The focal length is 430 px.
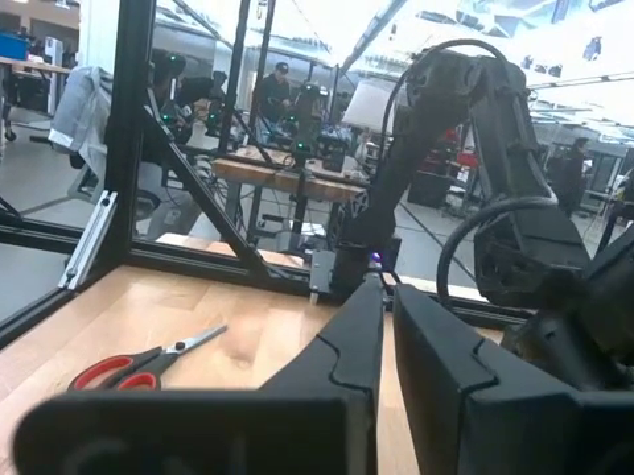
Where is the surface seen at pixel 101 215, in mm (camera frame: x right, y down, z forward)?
(-293, -30, 606)

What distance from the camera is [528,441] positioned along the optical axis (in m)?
0.043

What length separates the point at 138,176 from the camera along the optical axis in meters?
0.631

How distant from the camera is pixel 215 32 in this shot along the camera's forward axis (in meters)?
3.466

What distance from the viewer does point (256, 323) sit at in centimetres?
55.8

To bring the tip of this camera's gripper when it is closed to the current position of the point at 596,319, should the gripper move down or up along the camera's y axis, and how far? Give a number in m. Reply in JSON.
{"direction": "down", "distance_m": 0.030}

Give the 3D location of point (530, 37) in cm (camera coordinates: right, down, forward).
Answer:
(229.9, -215.7, 440.7)

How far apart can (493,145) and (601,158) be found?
4.486 metres

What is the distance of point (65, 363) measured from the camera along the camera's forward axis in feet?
1.373

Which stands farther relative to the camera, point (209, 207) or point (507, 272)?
point (209, 207)

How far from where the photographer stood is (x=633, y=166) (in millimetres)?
3327

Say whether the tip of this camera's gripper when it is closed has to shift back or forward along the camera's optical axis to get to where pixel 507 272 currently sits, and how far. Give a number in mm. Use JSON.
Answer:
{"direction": "forward", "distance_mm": 190}

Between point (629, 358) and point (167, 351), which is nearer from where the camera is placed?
point (629, 358)

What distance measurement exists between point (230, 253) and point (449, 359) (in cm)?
68.6

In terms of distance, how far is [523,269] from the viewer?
0.934ft

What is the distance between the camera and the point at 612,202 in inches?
135.72

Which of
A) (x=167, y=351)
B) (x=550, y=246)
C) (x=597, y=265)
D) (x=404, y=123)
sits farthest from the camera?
(x=404, y=123)

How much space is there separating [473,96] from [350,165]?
1.831 metres

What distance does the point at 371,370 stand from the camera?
63 mm

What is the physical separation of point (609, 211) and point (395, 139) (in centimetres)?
378.6

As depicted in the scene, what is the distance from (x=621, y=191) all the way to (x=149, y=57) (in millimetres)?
3959

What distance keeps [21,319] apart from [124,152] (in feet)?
0.832

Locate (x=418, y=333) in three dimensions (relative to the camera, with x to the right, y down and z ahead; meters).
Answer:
(0.020, 0.019, 0.082)

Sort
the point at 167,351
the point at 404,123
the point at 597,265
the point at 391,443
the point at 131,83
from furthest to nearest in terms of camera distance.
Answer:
the point at 131,83
the point at 404,123
the point at 167,351
the point at 391,443
the point at 597,265

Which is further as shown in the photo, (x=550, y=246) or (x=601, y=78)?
(x=601, y=78)

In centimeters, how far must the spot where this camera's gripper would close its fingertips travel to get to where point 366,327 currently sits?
3.2

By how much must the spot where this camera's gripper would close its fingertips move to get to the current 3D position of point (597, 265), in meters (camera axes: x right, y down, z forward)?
(0.153, 0.000, 0.140)
